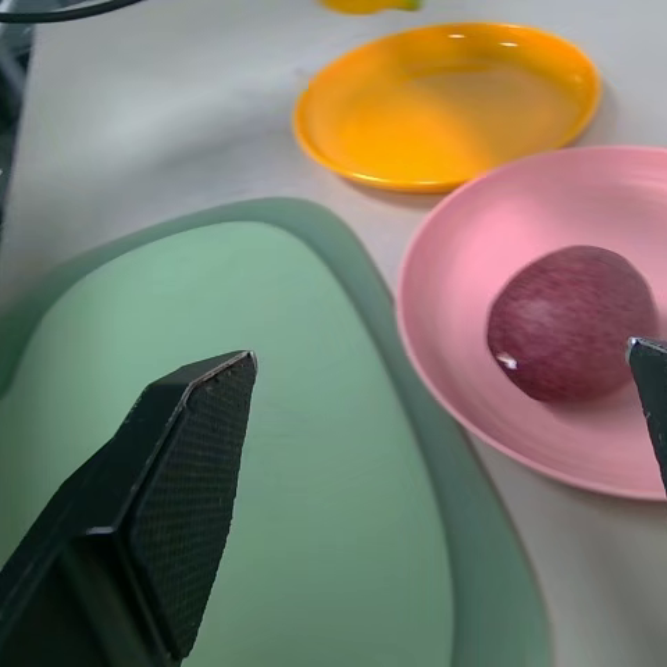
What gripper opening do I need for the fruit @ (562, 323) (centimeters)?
Around 6.4 centimeters across.
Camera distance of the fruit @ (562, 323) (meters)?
The fruit @ (562, 323) sits about 0.192 meters away.
